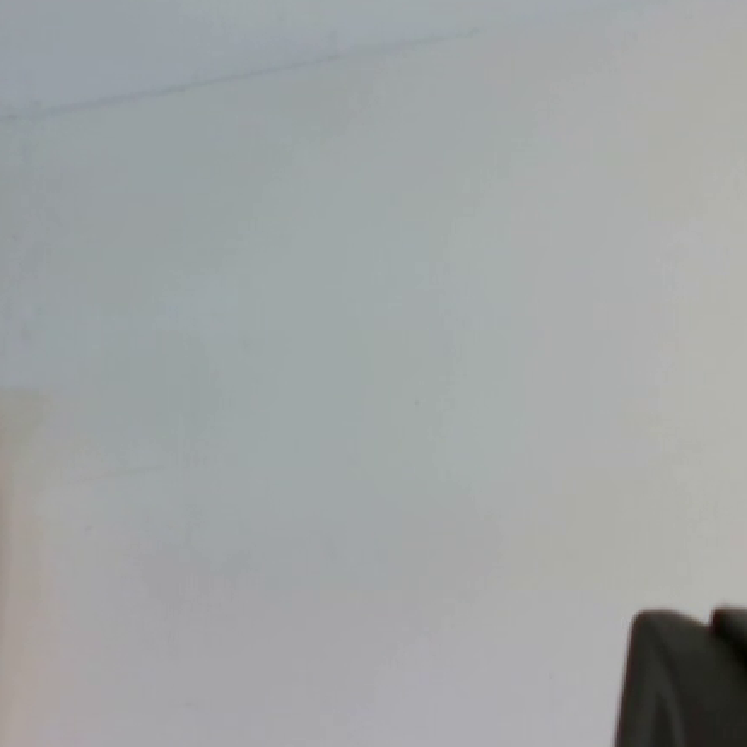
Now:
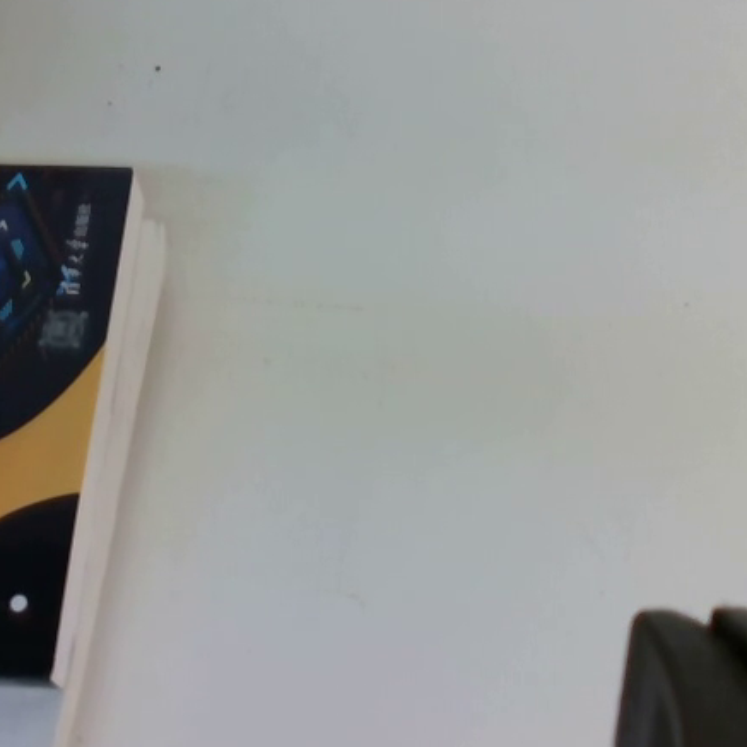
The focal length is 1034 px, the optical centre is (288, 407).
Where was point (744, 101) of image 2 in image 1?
[435, 236]
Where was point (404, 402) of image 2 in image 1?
[207, 531]
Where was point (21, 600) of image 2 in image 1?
out of view
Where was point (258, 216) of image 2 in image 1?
[65, 411]
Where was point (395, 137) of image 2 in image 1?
[168, 324]
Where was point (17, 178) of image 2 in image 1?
out of view
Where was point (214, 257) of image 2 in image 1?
[32, 453]
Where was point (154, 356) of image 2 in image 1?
out of view
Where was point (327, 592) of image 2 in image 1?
[166, 705]
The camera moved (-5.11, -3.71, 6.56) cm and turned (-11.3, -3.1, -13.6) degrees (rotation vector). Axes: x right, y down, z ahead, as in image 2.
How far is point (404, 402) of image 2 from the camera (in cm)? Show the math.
Same point in image 1: (207, 531)
Lens distortion: small
Without the rotation = (207, 531) rotated by (11.3, 3.1, 13.6) degrees = (260, 312)
Disparity in x = 260 - 404 = -144 px
Pixels from centre = 260 - 288 = -28 px
Depth = (focal length · move right - pixels from centre · move ahead) / disparity = (1034 · (-5.11) - (-28) · 6.56) / (-144) = (-5283.74 - (-183.68)) / (-144) = -5100.06 / (-144) = 35.4 cm
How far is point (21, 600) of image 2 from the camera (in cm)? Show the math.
Same point in image 1: out of view, so can't triangulate
Depth ≈ 28.6 cm
